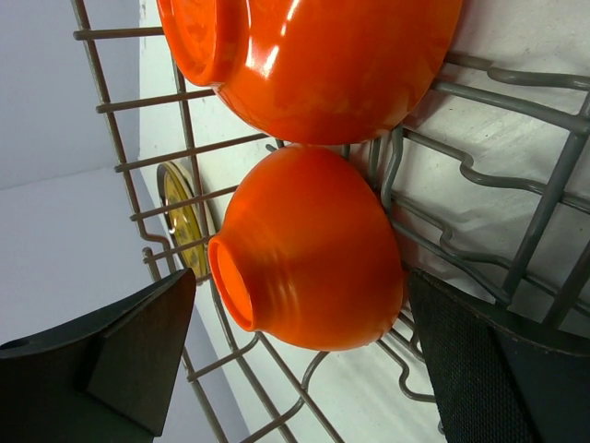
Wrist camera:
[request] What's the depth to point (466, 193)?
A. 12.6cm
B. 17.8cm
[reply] A
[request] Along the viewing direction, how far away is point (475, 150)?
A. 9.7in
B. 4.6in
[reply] B
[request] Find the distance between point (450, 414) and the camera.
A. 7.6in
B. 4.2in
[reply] B
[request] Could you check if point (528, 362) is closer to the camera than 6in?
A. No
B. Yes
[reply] B
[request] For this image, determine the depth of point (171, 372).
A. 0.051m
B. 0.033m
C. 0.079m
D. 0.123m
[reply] D
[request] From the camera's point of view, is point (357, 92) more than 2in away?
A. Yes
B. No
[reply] A
